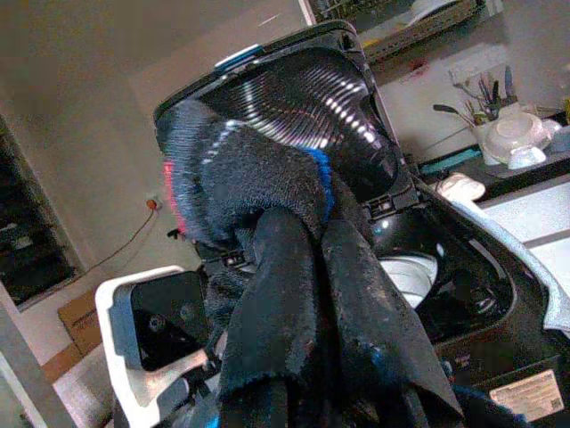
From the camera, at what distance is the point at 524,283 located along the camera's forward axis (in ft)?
1.26

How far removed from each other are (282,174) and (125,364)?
12.6 cm

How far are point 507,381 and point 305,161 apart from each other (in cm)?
37.2

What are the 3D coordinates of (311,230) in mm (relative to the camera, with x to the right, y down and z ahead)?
(6, 5, 84)

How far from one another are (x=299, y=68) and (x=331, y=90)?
8.3 cm

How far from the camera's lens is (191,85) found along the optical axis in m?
0.82

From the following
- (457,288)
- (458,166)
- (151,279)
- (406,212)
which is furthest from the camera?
(458,166)

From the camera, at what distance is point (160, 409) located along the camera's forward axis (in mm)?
155

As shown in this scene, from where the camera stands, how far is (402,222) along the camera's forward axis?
0.68 metres

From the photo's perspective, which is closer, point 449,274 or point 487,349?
point 487,349

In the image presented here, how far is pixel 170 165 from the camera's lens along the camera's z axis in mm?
111

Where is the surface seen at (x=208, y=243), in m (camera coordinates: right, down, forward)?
(-0.023, 0.011, 0.109)

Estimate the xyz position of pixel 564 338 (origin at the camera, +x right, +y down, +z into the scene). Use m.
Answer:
(0.278, 0.129, 0.356)

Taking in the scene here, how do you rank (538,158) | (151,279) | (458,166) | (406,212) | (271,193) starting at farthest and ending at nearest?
(458,166), (538,158), (406,212), (151,279), (271,193)

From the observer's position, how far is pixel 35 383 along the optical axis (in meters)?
0.57

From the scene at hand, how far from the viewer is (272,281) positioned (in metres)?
0.06

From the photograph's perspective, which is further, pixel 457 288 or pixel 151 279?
pixel 457 288

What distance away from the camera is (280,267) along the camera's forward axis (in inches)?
2.64

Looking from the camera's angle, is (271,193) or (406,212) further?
(406,212)

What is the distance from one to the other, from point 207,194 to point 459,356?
0.35m

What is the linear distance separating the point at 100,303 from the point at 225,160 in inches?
4.40

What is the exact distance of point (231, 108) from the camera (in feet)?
2.54

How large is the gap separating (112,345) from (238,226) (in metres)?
0.11
